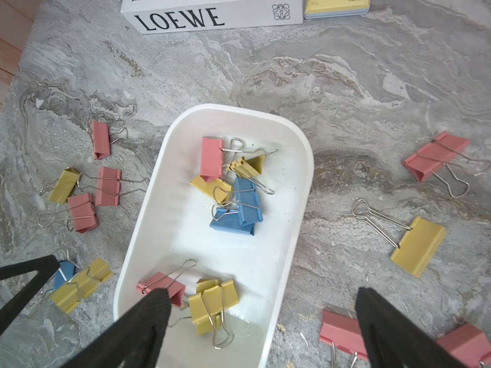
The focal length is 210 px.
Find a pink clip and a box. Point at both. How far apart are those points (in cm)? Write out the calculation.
Pink clip: at (211, 154), depth ≈ 25.4 cm
Box: at (154, 16), depth ≈ 31.0 cm
Difference across the image ≈ 22.4 cm
Depth difference = 31.0 - 25.4 = 5.6 cm
Distance = sqrt(difference across the image^2 + depth difference^2) = sqrt(22.4^2 + 5.6^2) = 23.1 cm
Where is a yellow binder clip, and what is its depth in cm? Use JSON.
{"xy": [416, 248], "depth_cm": 20.2}
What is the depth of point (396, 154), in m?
0.233
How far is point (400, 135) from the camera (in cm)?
23.5
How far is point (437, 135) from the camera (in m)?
0.226
